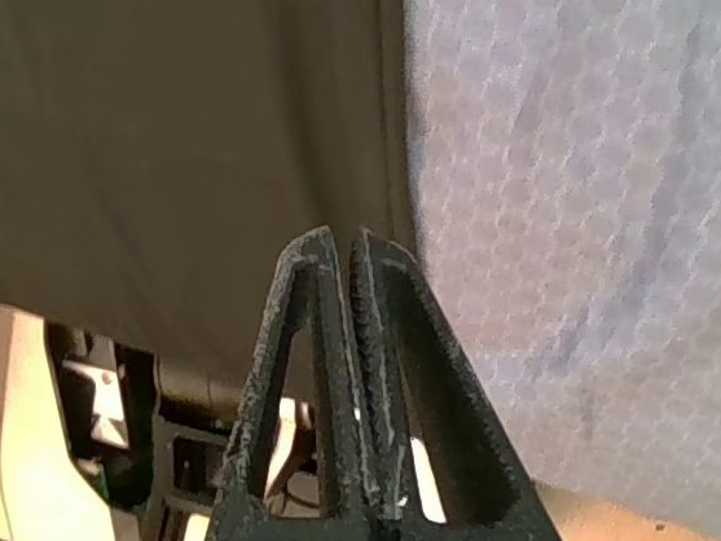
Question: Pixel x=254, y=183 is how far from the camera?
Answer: The depth of pixel x=254, y=183 is 22.6 centimeters.

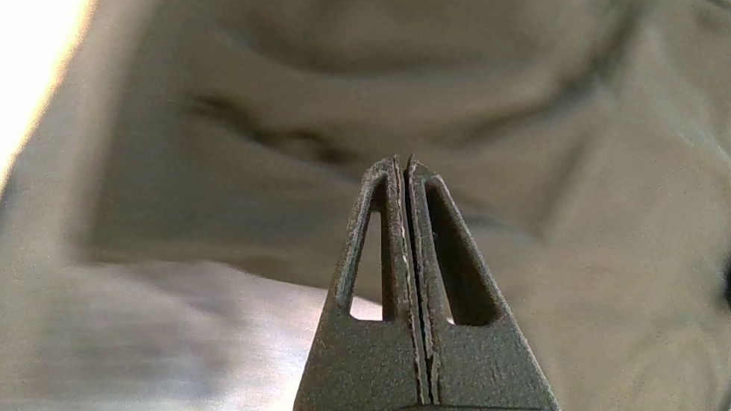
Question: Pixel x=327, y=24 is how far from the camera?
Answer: The depth of pixel x=327, y=24 is 15.9 centimeters.

